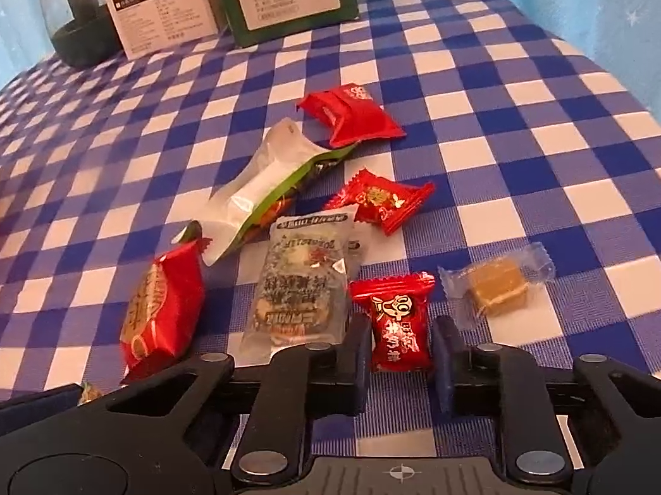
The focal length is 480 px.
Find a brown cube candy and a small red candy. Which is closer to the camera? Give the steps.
Brown cube candy: at (498, 287), depth: about 18.8 cm
Small red candy: at (386, 201), depth: about 22.2 cm
Compare the depths: 18.8 < 22.2
Answer: brown cube candy
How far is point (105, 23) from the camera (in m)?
0.503
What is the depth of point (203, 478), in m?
0.051
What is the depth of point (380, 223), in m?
0.220
